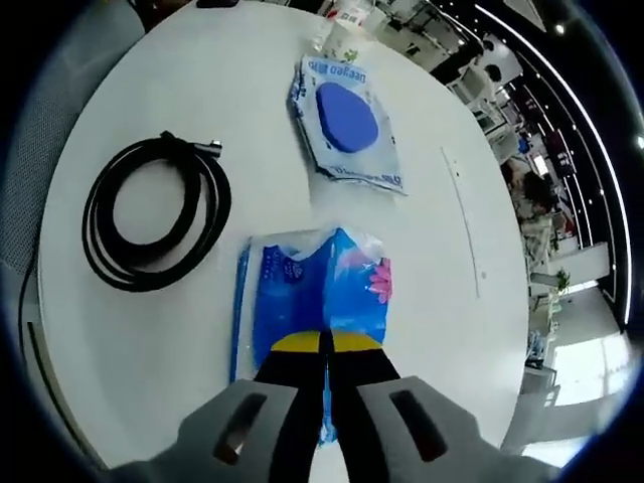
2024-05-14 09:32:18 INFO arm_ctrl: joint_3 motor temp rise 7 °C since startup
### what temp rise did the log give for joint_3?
The log gives a rise of 7 °C for joint_3.

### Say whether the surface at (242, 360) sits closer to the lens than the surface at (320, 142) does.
Yes

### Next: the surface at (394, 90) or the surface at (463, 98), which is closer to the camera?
The surface at (394, 90)

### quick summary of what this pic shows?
A gripper reaches over a blue plastic package on a white table, with a coiled black cable and a wipes-style packet nearby in an office-like room.

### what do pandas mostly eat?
Giant pandas mostly eat bamboo.

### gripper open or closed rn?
The gripper looks closed, with its fingertips together.

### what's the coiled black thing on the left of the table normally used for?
connecting devices

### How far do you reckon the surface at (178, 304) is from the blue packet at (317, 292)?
Approximately 3.7 inches

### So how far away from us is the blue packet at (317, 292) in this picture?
Approximately 4.5 inches

